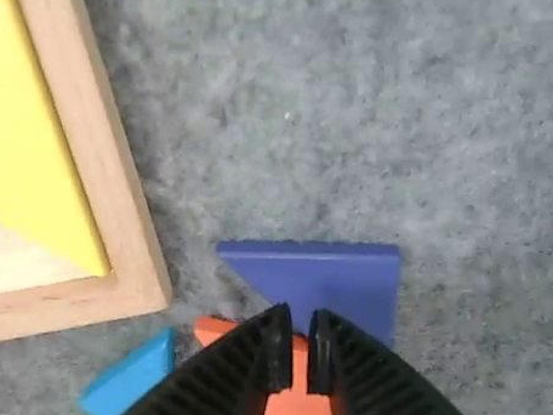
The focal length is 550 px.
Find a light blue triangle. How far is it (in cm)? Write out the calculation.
Location: (127, 373)
Edge pixels: (89, 413), (174, 338)
Size in the image = sqrt((174 - 89)**2 + (413 - 338)**2) = 113 px
Physical size ~ 3.3 cm
Distance = focal length * physical size / size in the image = 550 * 3.3 / 113 = 16.1 cm
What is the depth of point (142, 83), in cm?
12.7
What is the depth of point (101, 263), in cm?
13.3
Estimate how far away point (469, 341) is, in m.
0.167
